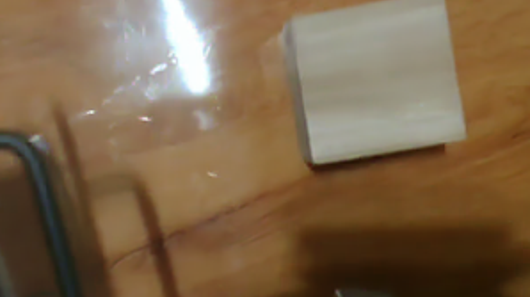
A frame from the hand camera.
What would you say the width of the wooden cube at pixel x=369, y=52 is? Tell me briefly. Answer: Measured across, the wooden cube at pixel x=369, y=52 comes to 6.3 cm.
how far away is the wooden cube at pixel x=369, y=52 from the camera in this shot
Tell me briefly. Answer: The depth of the wooden cube at pixel x=369, y=52 is 31.1 cm.
